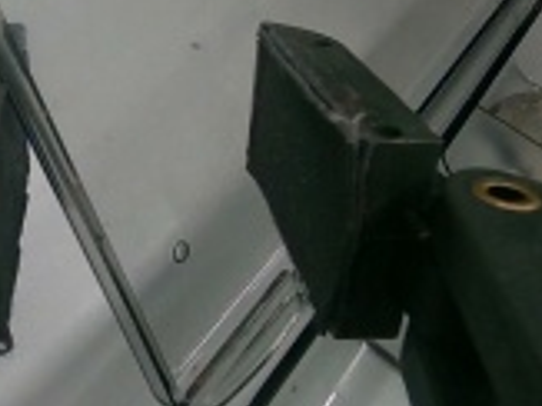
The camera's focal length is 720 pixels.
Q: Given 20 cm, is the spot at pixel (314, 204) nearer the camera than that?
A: Yep
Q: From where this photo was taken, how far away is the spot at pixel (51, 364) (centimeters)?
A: 14.2 cm
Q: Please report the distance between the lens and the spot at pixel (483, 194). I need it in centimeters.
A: 7.9 cm
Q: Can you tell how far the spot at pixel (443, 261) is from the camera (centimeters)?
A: 7.7 cm
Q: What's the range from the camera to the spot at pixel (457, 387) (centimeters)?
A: 7.5 cm
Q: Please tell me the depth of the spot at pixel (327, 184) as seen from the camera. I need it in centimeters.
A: 8.4 cm
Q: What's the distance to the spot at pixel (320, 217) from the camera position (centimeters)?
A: 8.6 cm
